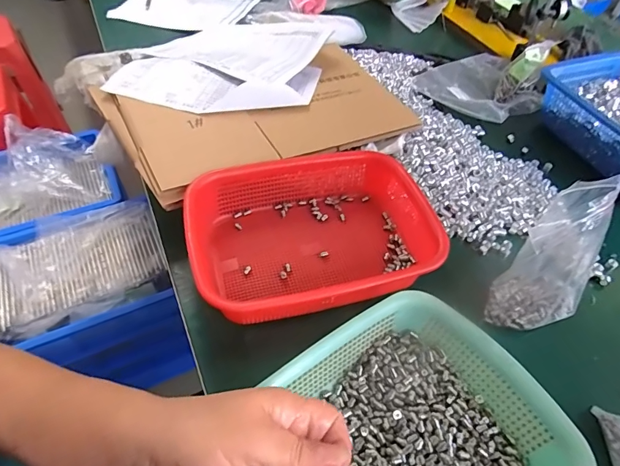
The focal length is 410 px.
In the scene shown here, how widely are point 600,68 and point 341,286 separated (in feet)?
2.32

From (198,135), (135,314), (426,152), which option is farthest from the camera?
(135,314)

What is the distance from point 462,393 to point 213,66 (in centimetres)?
59.5

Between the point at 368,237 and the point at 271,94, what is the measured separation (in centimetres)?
27.2

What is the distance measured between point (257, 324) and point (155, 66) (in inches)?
17.85

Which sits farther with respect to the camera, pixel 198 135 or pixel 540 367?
pixel 198 135

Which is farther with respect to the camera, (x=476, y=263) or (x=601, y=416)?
(x=476, y=263)

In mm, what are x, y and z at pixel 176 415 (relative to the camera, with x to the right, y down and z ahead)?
(-80, 109, 244)

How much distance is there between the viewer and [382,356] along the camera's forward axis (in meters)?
0.42

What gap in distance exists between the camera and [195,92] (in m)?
0.63

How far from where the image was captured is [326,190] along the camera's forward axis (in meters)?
0.59

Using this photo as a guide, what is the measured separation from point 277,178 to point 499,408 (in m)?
0.37

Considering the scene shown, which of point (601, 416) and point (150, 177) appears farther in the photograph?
point (150, 177)

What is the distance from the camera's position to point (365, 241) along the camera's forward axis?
54.4 centimetres

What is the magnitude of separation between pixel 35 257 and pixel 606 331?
3.456 ft

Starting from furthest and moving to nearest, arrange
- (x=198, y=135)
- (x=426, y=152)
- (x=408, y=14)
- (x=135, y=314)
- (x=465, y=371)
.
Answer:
1. (x=408, y=14)
2. (x=135, y=314)
3. (x=426, y=152)
4. (x=198, y=135)
5. (x=465, y=371)

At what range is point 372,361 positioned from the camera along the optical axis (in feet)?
1.39

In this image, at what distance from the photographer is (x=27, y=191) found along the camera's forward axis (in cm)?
94.9

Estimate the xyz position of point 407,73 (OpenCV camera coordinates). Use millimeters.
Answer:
(193, -316, 814)

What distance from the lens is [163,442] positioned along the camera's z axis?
0.23m

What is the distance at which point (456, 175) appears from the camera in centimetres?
62.6

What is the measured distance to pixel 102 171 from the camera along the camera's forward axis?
3.460ft

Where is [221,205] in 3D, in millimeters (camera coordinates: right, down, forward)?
(-118, -37, 544)
